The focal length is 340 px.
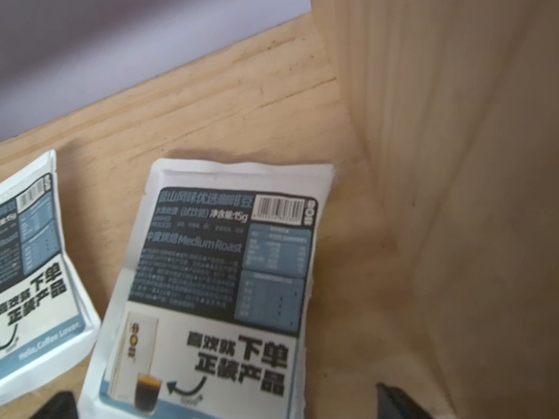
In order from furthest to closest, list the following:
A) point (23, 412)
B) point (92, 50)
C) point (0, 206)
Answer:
point (92, 50)
point (0, 206)
point (23, 412)

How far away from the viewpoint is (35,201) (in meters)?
0.17

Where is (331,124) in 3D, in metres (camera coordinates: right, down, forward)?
(0.023, -0.038, 0.177)

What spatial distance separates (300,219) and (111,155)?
0.12m

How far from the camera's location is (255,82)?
19.8cm

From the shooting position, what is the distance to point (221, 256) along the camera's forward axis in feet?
0.49

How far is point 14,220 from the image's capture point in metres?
0.17

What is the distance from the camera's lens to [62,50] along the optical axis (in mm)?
328

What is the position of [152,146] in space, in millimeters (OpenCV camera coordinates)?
(-75, -35, 192)

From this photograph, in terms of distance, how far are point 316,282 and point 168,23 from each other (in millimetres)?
307

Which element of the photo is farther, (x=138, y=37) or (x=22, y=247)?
(x=138, y=37)

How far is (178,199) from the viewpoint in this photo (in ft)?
0.52

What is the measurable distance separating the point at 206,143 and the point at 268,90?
0.142 feet

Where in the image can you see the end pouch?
(219, 311)

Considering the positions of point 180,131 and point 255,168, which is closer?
point 255,168

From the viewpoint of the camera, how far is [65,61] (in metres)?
0.34

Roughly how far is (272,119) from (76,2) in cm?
26.4

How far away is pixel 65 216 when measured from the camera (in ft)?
0.59
